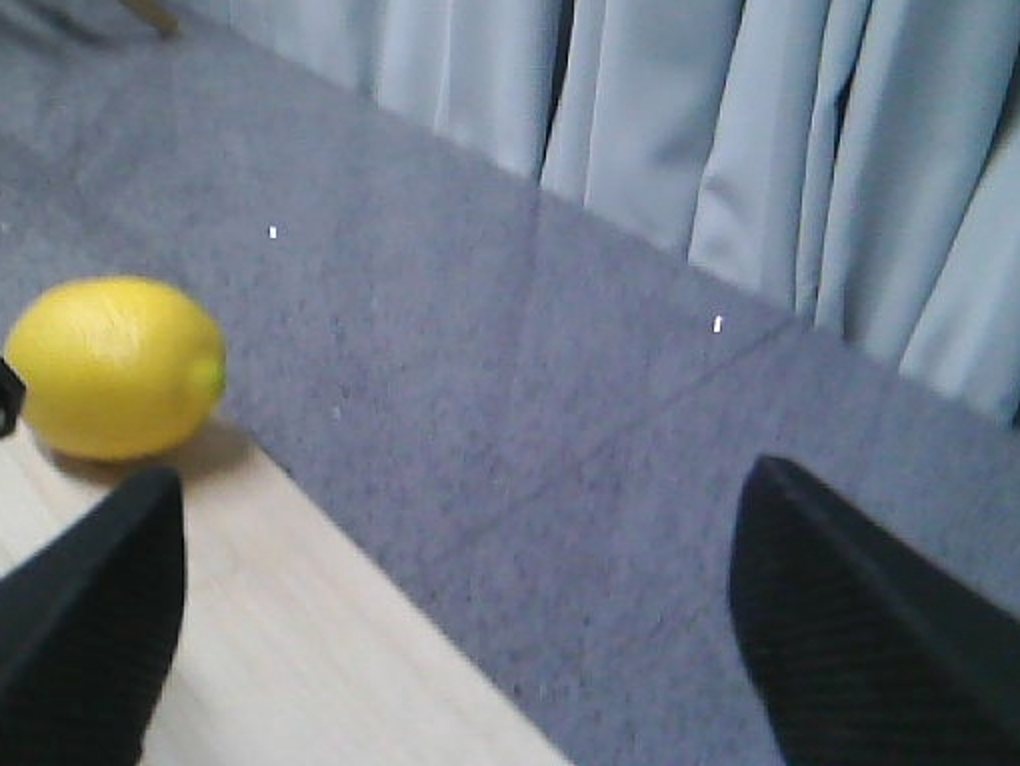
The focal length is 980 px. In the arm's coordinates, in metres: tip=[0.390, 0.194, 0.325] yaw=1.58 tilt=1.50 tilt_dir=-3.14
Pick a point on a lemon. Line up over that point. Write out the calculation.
Lemon: pixel (117, 357)
Going straight down, the gripper lands: below the picture
Error right in the picture ≈ -0.112 m
Error up in the picture ≈ 0.207 m
Picture right, in the arm's axes = (cos(yaw), sin(yaw)) = (cos(1.58), sin(1.58)) = (-0.009, 1.000)
Picture up, in the arm's axes = (-sin(yaw), cos(yaw)) = (-1.000, -0.009)
Move = error right × picture right + error up × picture up = -0.112 × (-0.009, 1.000) + 0.207 × (-1.000, -0.009) = (-0.206, -0.114) m
New position = tip + move = (0.390, 0.194) + (-0.206, -0.114) = (0.184, 0.080) m
Distance to move = √((-0.206)² + (-0.114)²) = 0.235 m
Lined up before moving (within 0.02 m)? 0.235 ≥ 0.02, so no
